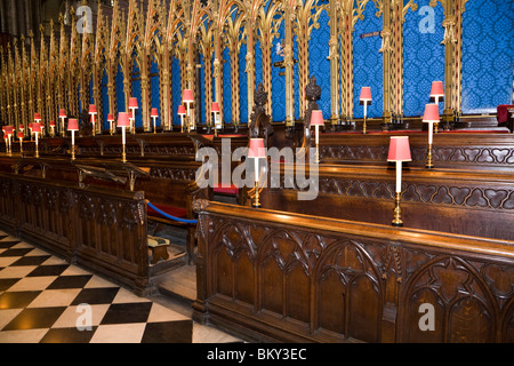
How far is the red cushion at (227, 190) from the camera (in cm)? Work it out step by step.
Edge pixels: (213, 190), (238, 190)
Physical size: about 37.5 cm
Apparent size = 238 - 213 = 25 px
Focal length: about 350 px
Depth = focal length * physical size / apparent size = 350 * 37.5 / 25 = 525.0 cm
